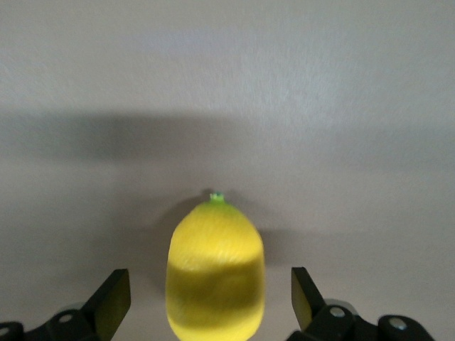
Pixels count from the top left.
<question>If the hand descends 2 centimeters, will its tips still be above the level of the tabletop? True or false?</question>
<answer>true</answer>
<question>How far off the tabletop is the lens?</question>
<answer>18.3 centimeters</answer>
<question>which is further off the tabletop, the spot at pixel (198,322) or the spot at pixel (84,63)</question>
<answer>the spot at pixel (198,322)</answer>
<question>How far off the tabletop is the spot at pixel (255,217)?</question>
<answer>0.0 centimeters</answer>
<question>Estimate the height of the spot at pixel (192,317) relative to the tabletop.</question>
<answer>6.0 centimeters</answer>
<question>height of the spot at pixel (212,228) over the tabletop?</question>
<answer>4.1 centimeters</answer>
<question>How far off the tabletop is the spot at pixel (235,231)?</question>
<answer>4.0 centimeters</answer>
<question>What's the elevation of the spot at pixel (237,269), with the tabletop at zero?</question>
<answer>5.2 centimeters</answer>
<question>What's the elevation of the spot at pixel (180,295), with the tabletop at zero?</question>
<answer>5.5 centimeters</answer>
